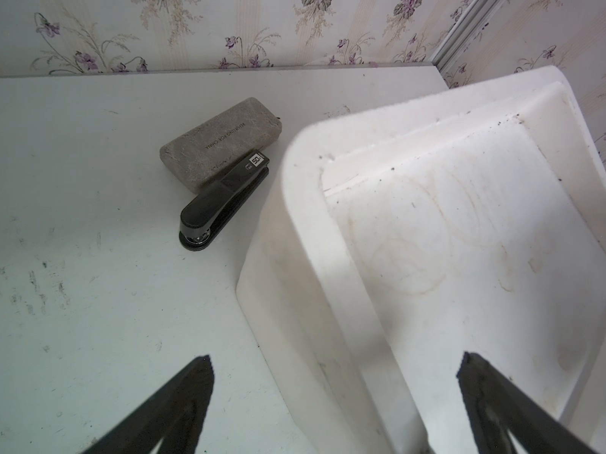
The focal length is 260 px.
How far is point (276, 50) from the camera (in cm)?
47.7
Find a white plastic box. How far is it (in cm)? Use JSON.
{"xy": [442, 235], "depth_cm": 15.1}
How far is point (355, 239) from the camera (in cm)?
13.4
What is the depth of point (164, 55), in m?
0.39
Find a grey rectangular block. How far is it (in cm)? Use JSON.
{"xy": [202, 153], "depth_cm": 33.1}
